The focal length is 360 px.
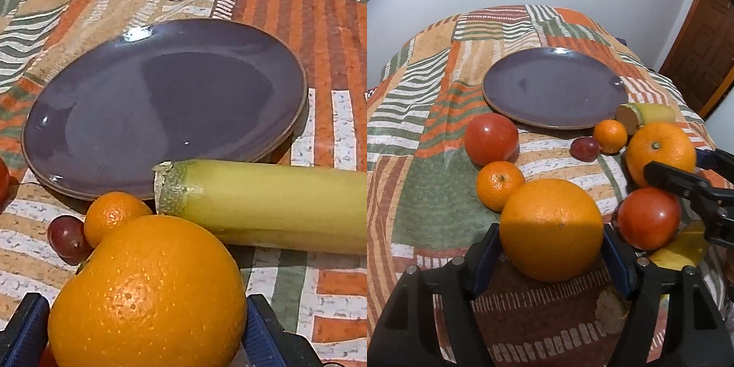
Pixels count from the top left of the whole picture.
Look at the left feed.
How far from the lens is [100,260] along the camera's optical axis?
0.098 metres

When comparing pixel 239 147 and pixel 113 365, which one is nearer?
pixel 113 365

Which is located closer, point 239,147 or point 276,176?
point 276,176

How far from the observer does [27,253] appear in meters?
0.172

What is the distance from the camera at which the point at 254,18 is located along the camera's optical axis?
0.328m

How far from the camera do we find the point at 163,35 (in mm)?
288

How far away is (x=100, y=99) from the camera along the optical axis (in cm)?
25.8

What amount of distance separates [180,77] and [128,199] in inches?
5.24

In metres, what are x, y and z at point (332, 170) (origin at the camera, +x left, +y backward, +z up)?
(-0.063, -0.143, 0.006)

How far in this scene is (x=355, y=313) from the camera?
12.8 centimetres

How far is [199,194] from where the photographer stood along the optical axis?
0.442ft

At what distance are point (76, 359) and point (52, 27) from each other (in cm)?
40.1

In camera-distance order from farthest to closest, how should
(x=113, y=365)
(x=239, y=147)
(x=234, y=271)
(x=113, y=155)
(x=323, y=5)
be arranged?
1. (x=323, y=5)
2. (x=113, y=155)
3. (x=239, y=147)
4. (x=234, y=271)
5. (x=113, y=365)

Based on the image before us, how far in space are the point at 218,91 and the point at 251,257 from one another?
13.0 centimetres

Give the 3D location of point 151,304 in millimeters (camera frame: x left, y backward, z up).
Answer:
(8, -87, -30)

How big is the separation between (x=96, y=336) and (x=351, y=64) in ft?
0.829

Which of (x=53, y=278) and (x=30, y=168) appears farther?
(x=30, y=168)

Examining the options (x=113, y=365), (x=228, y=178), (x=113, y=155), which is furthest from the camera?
(x=113, y=155)

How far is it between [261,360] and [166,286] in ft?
0.112

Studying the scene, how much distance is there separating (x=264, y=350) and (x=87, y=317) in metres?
0.048

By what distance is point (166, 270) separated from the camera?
92 mm

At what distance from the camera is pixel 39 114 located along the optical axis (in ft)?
0.814

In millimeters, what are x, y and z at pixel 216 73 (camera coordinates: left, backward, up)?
(-24, -251, 79)
